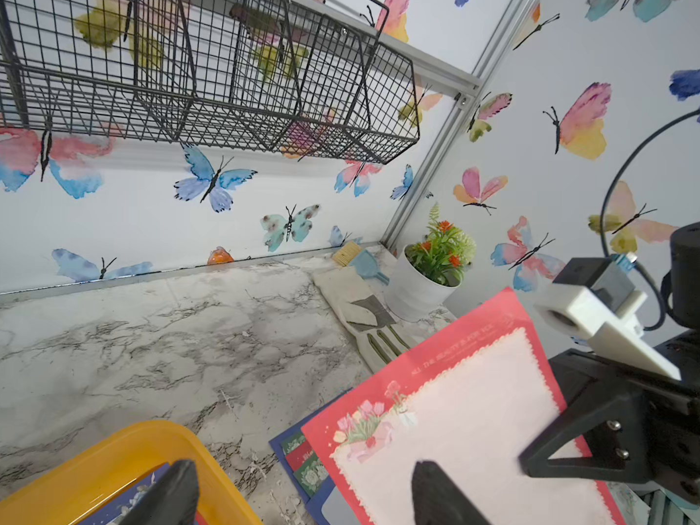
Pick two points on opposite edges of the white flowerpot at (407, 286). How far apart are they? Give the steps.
Real span ≈ 10.8 cm
Edge pixels: (392, 273), (435, 309)
Span in the image = √((435 − 392)² + (309 − 273)²) = 56 px
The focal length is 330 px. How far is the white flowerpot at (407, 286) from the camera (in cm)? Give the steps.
Distance from the camera = focal length × real span ÷ span in the image = 330 × 10.8 ÷ 56 = 63.6 cm
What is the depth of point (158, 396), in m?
0.416
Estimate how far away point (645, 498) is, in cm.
60.5
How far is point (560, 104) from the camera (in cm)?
62.1
